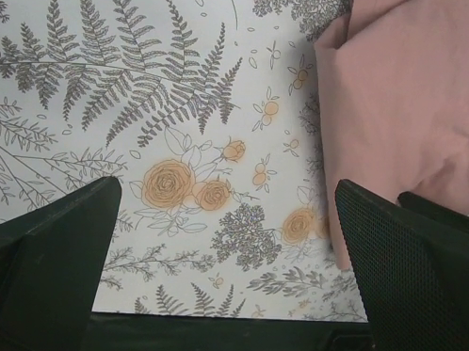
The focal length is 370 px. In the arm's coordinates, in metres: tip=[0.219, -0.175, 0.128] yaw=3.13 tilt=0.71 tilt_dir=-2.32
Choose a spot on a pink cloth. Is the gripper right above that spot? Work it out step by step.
Pink cloth: pixel (406, 64)
Where the gripper would land: (139, 115)
Offset right in the picture ≈ 0.214 m
Offset up in the picture ≈ 0.021 m
Picture right, in the arm's axes = (cos(yaw), sin(yaw)) = (cos(3.13), sin(3.13)) = (-1.000, 0.012)
Picture up, in the arm's axes = (-sin(yaw), cos(yaw)) = (-0.012, -1.000)
Move = offset right × picture right + offset up × picture up = 0.214 × (-1.000, 0.012) + 0.021 × (-0.012, -1.000) = (-0.214, -0.018) m
New position = tip + move = (0.219, -0.175) + (-0.214, -0.018) = (0.005, -0.193) m
Distance to move = √((-0.214)² + (-0.018)²) = 0.215 m
Lined up (within 0.02 m)? 0.215 ≥ 0.02, so no
